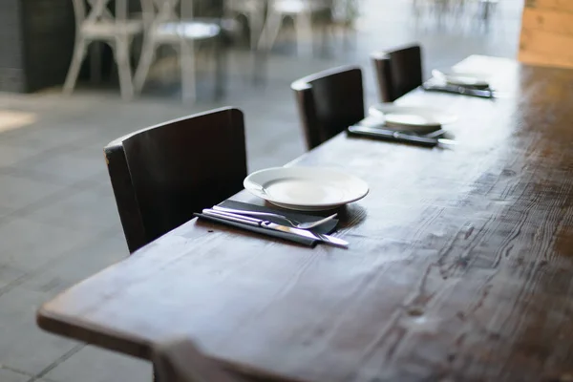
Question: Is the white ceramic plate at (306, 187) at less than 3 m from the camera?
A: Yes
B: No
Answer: A

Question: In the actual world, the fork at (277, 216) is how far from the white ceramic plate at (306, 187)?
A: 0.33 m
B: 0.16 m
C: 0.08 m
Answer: B

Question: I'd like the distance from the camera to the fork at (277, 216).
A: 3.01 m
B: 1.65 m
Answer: B

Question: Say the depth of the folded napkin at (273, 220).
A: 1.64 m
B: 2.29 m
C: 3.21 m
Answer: A

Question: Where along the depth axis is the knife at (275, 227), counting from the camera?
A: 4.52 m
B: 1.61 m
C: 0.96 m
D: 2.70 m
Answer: B

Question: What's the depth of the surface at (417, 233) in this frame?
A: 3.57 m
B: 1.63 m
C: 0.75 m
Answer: B

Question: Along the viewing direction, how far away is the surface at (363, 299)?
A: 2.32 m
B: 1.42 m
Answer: B

